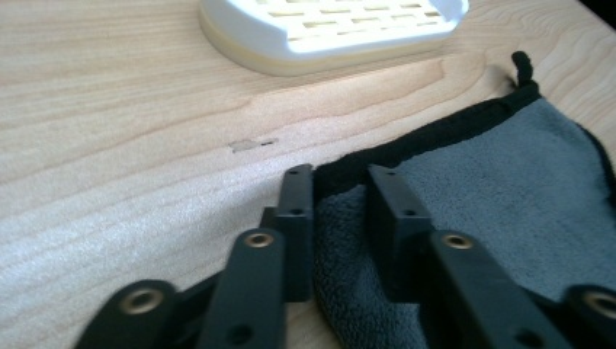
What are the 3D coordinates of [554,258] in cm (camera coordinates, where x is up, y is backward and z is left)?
(-3.3, -12.5, -9.8)

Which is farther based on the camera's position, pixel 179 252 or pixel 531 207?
pixel 531 207

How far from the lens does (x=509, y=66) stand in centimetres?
23.1

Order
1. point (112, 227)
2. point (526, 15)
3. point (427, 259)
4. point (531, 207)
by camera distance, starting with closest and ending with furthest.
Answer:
point (427, 259) → point (112, 227) → point (531, 207) → point (526, 15)

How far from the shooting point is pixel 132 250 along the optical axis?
0.09 meters

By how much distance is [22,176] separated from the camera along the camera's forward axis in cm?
9.1

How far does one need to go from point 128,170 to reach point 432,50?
0.19 metres

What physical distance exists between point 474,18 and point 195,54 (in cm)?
23.1

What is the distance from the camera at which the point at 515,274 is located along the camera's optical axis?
109mm

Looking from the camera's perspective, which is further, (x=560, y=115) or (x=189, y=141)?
(x=560, y=115)

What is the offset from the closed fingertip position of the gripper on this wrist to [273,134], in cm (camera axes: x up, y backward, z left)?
(2.4, -1.5, 2.4)

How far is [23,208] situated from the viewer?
0.285 feet

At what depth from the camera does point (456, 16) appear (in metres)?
0.20

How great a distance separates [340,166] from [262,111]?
4.6 centimetres

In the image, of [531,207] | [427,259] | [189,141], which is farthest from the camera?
[531,207]

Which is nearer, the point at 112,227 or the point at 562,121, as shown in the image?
the point at 112,227

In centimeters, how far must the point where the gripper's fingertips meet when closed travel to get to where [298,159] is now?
2.3

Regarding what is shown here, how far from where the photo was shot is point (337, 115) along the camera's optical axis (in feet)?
0.48

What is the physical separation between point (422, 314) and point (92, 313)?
82mm

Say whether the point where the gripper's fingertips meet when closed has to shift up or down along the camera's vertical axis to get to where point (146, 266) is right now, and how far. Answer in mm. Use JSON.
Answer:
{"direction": "down", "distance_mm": 19}

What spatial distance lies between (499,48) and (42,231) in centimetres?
29.1

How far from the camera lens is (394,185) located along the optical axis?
88mm

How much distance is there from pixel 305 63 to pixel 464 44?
0.14m

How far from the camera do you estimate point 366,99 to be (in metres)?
0.16

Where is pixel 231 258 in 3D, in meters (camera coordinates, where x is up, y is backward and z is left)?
(-0.016, -0.062, 0.015)

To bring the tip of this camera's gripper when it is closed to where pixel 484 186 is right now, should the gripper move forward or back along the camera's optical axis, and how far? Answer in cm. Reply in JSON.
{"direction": "forward", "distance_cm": 2.2}

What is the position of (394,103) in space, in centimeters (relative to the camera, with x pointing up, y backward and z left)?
(3.7, -16.4, -4.5)
